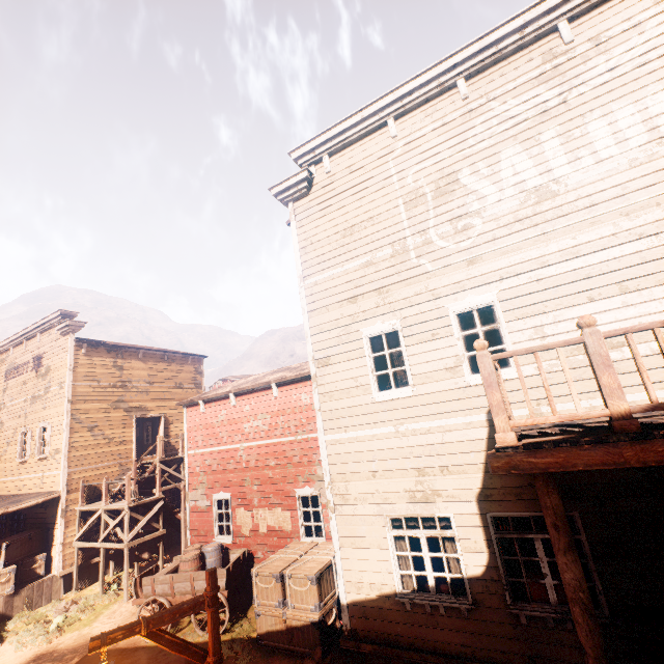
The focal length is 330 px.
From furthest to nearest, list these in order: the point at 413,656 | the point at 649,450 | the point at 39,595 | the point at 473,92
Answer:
1. the point at 39,595
2. the point at 473,92
3. the point at 413,656
4. the point at 649,450

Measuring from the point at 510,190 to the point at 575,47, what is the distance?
3.04 metres

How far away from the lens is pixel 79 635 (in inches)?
420

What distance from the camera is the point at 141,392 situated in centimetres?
1900

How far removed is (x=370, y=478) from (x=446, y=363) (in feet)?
9.79

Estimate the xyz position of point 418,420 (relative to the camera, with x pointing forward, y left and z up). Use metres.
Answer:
(6.92, -1.81, -1.85)

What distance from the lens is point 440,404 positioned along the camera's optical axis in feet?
22.2

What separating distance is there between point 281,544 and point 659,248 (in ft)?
41.2

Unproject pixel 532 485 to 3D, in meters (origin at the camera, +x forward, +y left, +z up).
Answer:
(5.80, -3.51, -2.68)

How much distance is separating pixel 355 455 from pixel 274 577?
449 centimetres

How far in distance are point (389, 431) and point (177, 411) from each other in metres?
17.6

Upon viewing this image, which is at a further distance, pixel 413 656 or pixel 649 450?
pixel 413 656

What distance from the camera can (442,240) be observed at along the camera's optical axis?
7.29 m

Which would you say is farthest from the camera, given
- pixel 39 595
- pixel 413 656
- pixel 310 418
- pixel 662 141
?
pixel 39 595

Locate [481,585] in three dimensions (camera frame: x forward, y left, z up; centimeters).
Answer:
(594, -268, -454)

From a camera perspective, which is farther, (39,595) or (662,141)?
(39,595)

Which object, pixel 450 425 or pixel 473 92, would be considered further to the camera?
pixel 473 92

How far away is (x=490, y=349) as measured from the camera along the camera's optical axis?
652 centimetres

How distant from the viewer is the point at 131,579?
14.3m

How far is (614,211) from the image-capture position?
588cm

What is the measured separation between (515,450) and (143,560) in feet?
67.8

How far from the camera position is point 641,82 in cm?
598

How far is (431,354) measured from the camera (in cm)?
702
